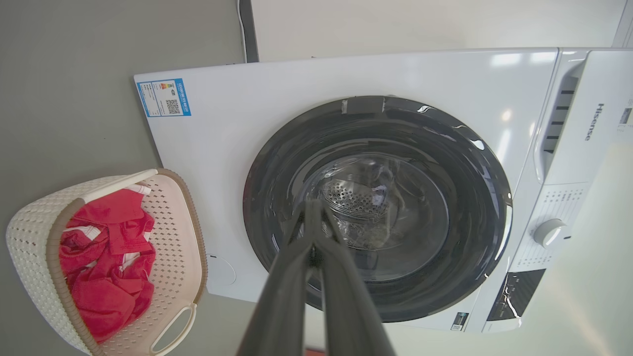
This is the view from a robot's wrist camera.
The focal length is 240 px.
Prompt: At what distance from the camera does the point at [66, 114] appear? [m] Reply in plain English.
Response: The camera sees the point at [66, 114] at a depth of 0.343 meters.

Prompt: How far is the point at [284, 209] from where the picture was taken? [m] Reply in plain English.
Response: From where the picture was taken, the point at [284, 209] is about 0.482 meters away.

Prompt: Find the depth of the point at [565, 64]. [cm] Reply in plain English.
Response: The camera sees the point at [565, 64] at a depth of 33.1 centimeters.

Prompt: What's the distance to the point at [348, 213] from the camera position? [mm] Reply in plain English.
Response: From the viewpoint of this photo, the point at [348, 213] is 519 millimeters away.

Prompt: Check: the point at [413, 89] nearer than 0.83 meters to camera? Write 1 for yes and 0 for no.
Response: 1

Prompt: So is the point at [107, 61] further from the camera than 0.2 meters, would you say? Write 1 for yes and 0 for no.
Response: 1

